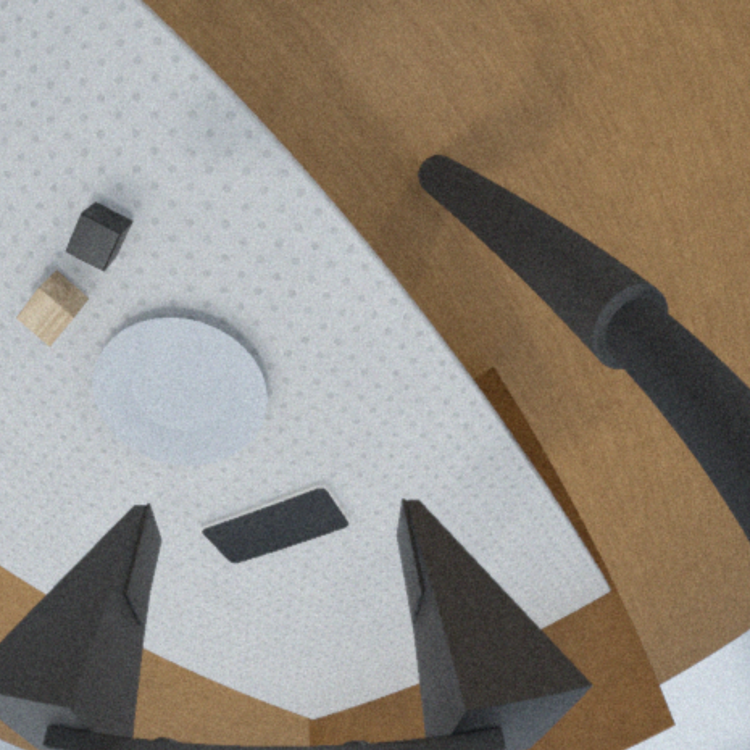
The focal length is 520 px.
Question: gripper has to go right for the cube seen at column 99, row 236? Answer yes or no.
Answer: no

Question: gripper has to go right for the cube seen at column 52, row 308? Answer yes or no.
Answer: no

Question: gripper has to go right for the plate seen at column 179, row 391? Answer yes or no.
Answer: no

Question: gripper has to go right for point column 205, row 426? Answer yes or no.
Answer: no

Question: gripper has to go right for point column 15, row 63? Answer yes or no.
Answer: no

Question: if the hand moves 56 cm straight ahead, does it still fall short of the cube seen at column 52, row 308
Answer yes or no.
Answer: no

